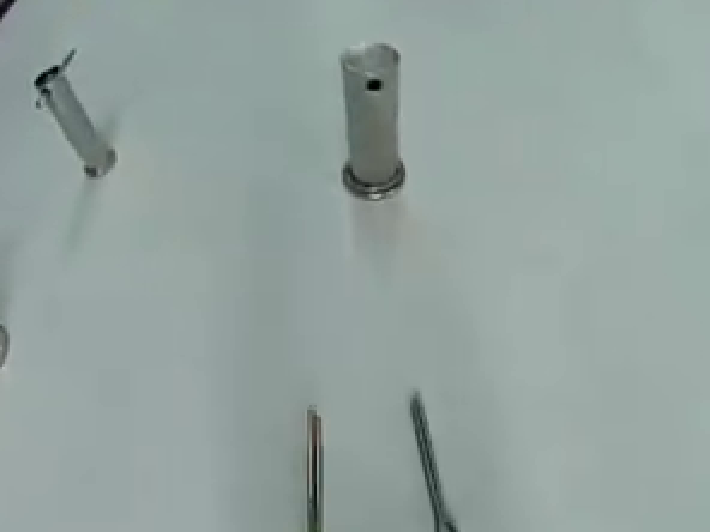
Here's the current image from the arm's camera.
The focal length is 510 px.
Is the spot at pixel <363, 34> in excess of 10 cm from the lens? Yes.
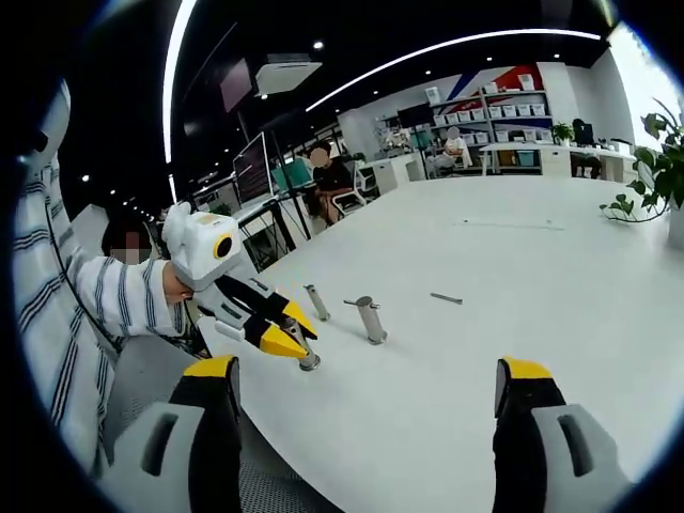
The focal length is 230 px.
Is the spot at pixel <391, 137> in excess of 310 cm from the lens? Yes.
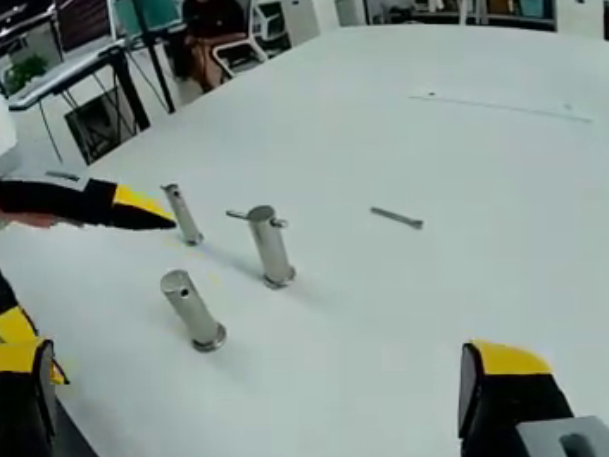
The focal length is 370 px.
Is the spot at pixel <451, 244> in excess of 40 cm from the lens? No.
